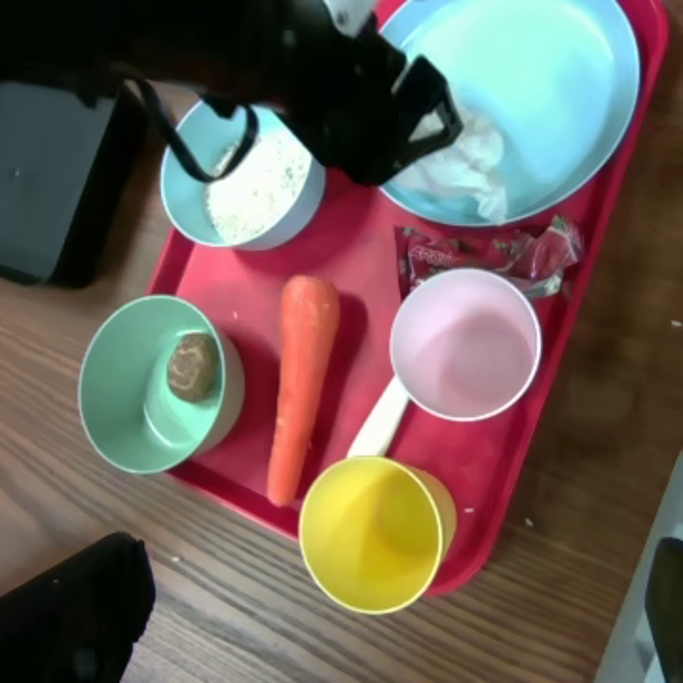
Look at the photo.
Query: After a vertical flip of this frame, where would the red wrapper appear: left or right?
Result: right
Query: Between the white tissue and the carrot, which would max() with key set to pixel x return, the carrot or the white tissue?
Result: the white tissue
Query: Picture a shutter sliding up over the image from the bottom. Which gets covered first: the yellow cup or the red wrapper?
Result: the yellow cup
Query: If I want to set a napkin beside the red wrapper on the side away from the carrot, which side of the red wrapper is that in the image, right or left?
Result: right
Query: In standard image coordinates, is the x value of the white tissue less than half the image width?
Result: no
